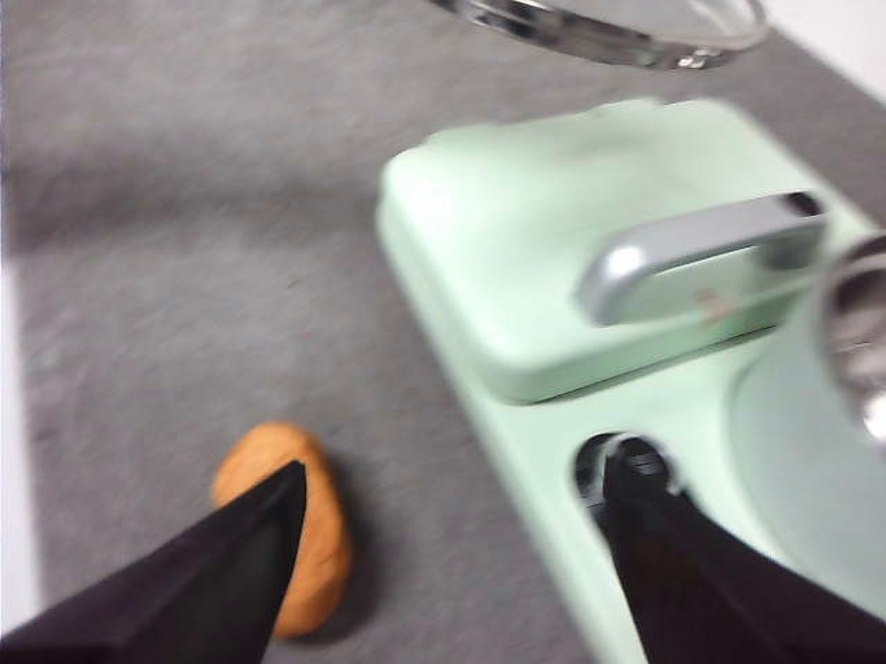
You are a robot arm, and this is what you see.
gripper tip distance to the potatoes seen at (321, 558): 6.6in
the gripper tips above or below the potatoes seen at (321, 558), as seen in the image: above
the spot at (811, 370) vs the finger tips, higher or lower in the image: higher
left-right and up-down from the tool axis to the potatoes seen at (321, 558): left 2.2in, down 4.5in
